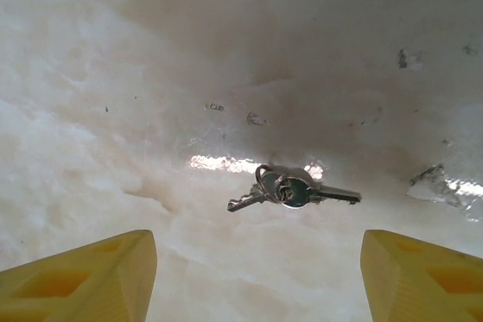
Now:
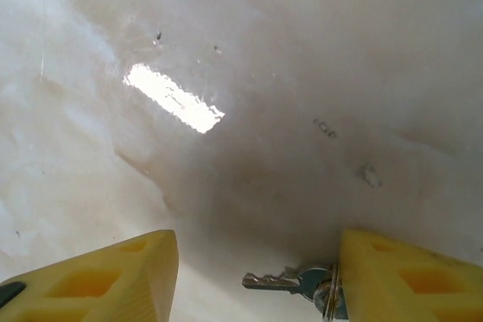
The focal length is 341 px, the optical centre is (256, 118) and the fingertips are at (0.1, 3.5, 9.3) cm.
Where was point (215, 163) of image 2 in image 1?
[173, 164]
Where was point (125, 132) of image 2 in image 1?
[121, 176]
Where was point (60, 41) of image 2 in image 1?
[64, 143]
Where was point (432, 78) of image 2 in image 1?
[245, 41]
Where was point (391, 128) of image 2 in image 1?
[245, 83]
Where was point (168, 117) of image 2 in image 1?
[137, 153]
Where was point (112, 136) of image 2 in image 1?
[117, 183]
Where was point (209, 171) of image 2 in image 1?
[174, 171]
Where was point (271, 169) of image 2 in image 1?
[203, 149]
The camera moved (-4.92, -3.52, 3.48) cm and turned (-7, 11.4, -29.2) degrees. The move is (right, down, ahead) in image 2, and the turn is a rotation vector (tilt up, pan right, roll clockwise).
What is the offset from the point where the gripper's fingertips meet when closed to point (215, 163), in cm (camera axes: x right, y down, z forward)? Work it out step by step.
Match in image 1: (173, 164)
Lens distortion: small
Without the rotation = (173, 164) rotated by (7, -11.4, 29.2) degrees = (97, 58)
Parallax in x = 97 - 215 = -118 px
Pixels from centre = 97 - 256 = -159 px
Depth = (focal length × move right - pixels from centre × move ahead) / parallax = (341 × (-4.92) - (-159) × 3.48) / (-118) = (-1677.72 - (-553.32)) / (-118) = -1124.4 / (-118) = 9.5 cm
Right of the camera = (x - centre x) × depth / focal length = (215 - 256) × 9.5 / 341 = -1.1 cm
Down from the camera = (y - centre y) × depth / focal length = (163 - 118) × 9.5 / 341 = 1.3 cm
From the fingertips = (right, down, depth) - fingertips = (-1.1, 1.3, 9.5) - (0.1, 3.5, 9.3) = (-1.2, -2.2, 0.2) cm
If I closed now, would that point be between the fingertips? no
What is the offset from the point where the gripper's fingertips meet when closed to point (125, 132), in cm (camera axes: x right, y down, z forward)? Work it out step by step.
Match in image 1: (121, 176)
Lens distortion: small
Without the rotation = (121, 176) rotated by (7, -11.4, 29.2) degrees = (35, 40)
Parallax in y = 40 - 132 = -92 px
Pixels from centre = 40 - 118 = -78 px
Depth = (focal length × move down - pixels from centre × move ahead) / parallax = (341 × (-3.52) - (-78) × 3.48) / (-92) = (-1200.32 - (-271.44)) / (-92) = -928.88 / (-92) = 10.1 cm
Right of the camera = (x - centre x) × depth / focal length = (125 - 256) × 10.1 / 341 = -3.9 cm
Down from the camera = (y - centre y) × depth / focal length = (132 - 118) × 10.1 / 341 = 0.4 cm
From the fingertips = (right, down, depth) - fingertips = (-3.9, 0.4, 10.1) - (0.1, 3.5, 9.3) = (-4.0, -3.1, 0.8) cm
If I closed now, would that point be between the fingertips? no
